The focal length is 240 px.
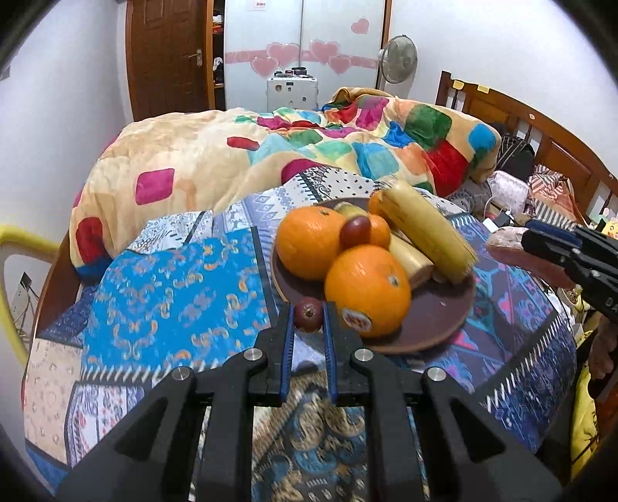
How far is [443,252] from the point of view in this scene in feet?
0.57

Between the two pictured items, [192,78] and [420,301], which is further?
[192,78]

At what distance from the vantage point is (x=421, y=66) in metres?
1.28

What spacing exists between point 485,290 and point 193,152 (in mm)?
584

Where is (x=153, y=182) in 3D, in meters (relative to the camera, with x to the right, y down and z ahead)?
(-0.321, -0.137, 0.396)

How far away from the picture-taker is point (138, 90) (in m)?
1.52

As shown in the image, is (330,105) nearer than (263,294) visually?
No

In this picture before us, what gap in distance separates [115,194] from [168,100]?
2191 mm

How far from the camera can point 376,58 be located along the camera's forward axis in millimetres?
1595

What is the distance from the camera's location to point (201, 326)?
0.566 ft

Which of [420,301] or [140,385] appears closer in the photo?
[140,385]

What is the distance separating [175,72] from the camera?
1.57 metres

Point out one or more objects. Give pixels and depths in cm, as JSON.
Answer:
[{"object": "plush blanket", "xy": [347, 142], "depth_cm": 54.6}, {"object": "patchwork cloth", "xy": [174, 293], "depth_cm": 19.3}, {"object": "brown plate", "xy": [436, 313], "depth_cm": 17.4}]

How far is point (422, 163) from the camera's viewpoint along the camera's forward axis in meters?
0.54

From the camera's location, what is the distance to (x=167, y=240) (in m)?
0.30

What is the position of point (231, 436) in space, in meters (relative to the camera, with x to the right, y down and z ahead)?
(-0.019, 0.045, 0.042)

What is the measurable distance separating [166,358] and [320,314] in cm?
13.2

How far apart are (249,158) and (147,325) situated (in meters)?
0.41
